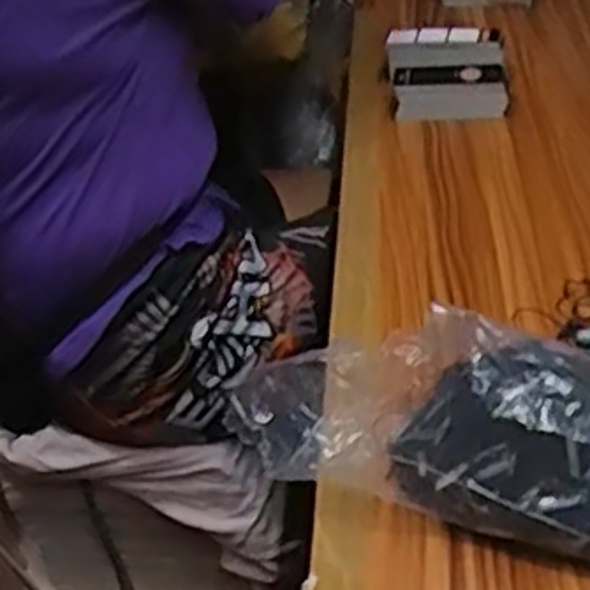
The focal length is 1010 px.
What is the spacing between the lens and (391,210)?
2.954ft

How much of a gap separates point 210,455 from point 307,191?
0.468 metres

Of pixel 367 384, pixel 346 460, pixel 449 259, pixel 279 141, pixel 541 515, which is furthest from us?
pixel 279 141

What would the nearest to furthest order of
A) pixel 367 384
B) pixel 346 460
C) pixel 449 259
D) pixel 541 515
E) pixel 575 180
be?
pixel 541 515 → pixel 346 460 → pixel 367 384 → pixel 449 259 → pixel 575 180

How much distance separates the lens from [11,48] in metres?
0.827

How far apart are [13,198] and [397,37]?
454mm

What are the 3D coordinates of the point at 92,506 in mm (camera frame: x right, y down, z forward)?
(-218, 228, 1078)

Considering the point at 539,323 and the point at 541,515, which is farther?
the point at 539,323

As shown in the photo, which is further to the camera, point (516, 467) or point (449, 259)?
point (449, 259)

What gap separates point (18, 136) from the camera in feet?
2.838

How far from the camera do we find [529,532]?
0.557 m

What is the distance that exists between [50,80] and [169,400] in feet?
1.025

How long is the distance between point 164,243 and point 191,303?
2.42 inches

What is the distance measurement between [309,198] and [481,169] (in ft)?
1.348

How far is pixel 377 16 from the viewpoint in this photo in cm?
130.5

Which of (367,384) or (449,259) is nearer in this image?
(367,384)

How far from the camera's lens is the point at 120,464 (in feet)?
3.331

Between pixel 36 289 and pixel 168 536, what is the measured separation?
0.323 meters

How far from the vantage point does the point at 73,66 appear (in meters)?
0.849

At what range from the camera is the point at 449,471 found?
0.587 m

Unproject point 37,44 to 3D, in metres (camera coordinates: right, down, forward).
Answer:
(-0.212, -0.206, 0.827)

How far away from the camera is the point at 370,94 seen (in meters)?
1.097

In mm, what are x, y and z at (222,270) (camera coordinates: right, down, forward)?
(-69, -23, 959)
